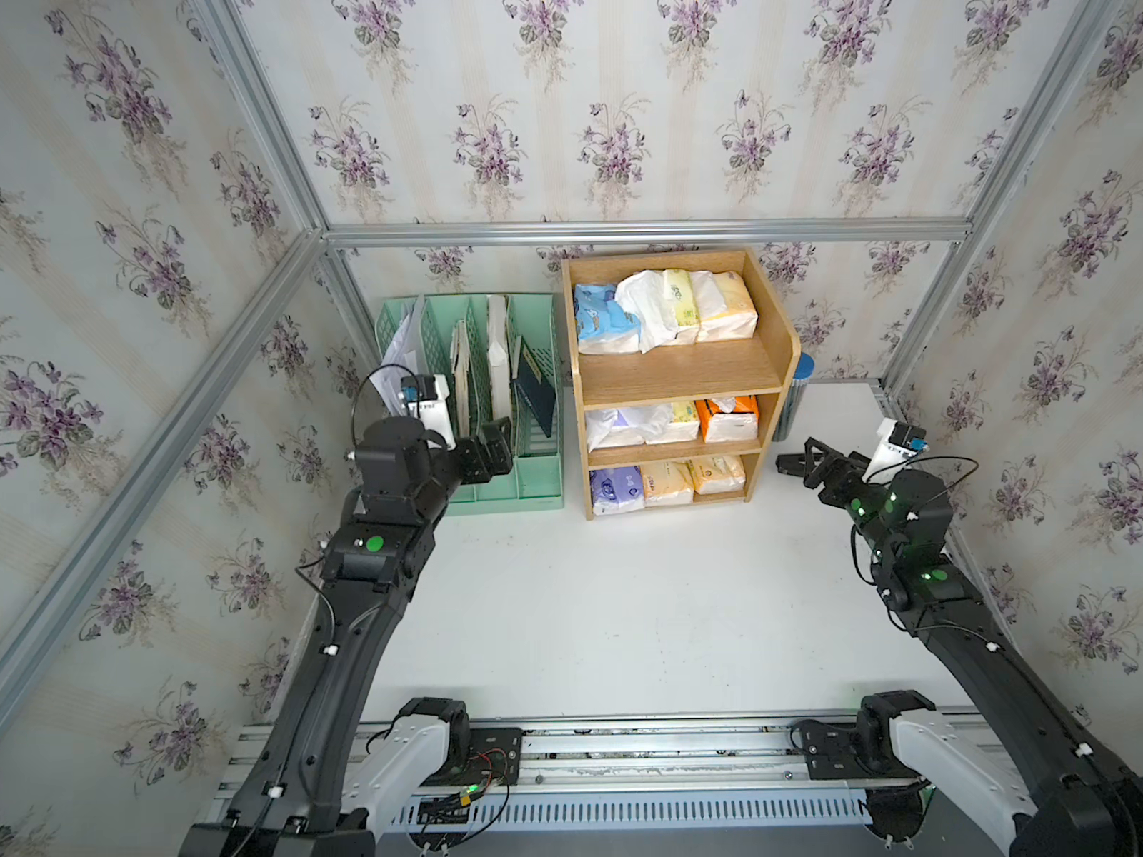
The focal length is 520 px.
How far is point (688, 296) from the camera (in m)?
0.822
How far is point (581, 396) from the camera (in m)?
0.737
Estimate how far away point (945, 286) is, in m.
1.042
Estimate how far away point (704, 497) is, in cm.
100.7
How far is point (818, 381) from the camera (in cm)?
126.6
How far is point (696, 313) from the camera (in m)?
0.811
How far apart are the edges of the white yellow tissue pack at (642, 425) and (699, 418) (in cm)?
10.6
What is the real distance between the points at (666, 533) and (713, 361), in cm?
35.3
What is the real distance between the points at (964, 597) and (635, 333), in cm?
53.6
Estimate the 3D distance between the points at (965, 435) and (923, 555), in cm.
56.9
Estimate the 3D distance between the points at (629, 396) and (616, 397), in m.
0.019
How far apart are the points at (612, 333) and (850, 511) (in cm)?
42.5
